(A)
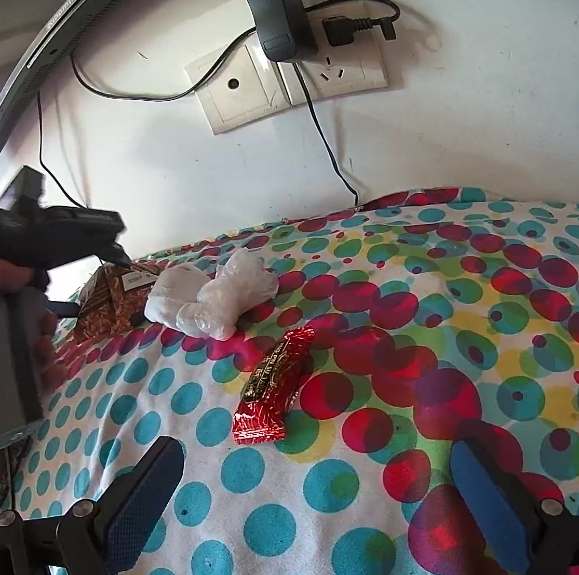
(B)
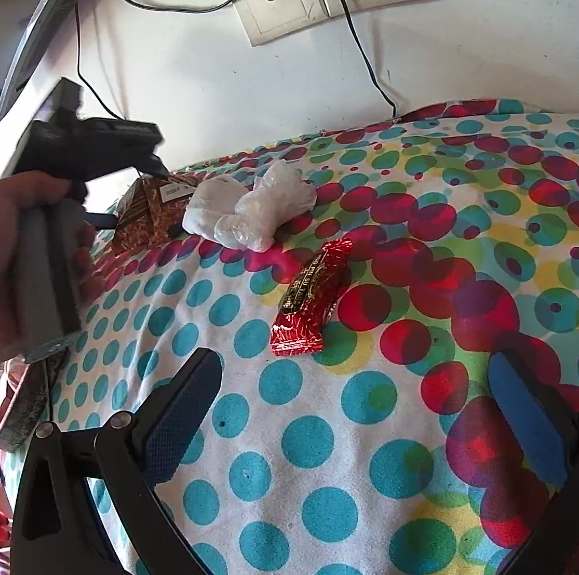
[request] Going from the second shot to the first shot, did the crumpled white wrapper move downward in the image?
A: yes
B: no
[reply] A
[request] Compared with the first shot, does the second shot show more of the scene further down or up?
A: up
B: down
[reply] B
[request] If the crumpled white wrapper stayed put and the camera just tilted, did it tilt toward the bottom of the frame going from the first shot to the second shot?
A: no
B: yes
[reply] B
